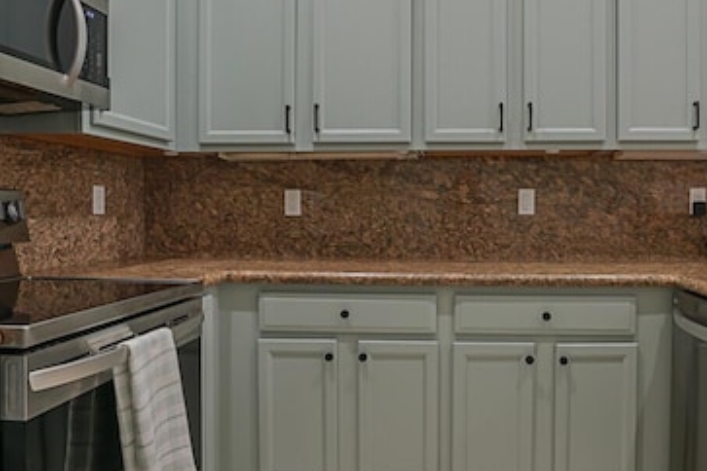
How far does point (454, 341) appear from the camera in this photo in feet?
6.79

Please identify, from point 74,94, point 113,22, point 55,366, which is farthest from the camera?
point 113,22

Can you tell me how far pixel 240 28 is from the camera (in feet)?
7.86

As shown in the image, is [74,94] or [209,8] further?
[209,8]

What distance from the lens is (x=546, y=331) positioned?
6.57 ft

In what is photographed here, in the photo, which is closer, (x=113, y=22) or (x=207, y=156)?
(x=113, y=22)

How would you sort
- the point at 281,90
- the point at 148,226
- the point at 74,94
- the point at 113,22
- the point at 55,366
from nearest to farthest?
the point at 55,366 → the point at 74,94 → the point at 113,22 → the point at 281,90 → the point at 148,226

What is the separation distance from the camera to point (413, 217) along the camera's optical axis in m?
2.60

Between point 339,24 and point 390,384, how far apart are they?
141 cm

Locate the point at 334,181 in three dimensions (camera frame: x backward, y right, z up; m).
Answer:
(-2.67, -0.08, 0.25)

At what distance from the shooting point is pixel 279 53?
93.2 inches

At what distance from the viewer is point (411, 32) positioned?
2252mm

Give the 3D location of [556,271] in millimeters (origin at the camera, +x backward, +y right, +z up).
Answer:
(-2083, 758, -134)

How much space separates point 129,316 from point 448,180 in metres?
1.49

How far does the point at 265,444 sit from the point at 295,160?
1.19 m

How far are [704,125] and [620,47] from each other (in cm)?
45

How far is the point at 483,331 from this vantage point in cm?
205

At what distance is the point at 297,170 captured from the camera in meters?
2.69

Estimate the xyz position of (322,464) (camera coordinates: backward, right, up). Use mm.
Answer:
(-2182, -97, -816)

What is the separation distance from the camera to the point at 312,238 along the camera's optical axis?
8.85 feet

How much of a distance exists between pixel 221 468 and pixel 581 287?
146 centimetres

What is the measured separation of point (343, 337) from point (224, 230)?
0.93 m

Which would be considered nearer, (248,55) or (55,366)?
(55,366)
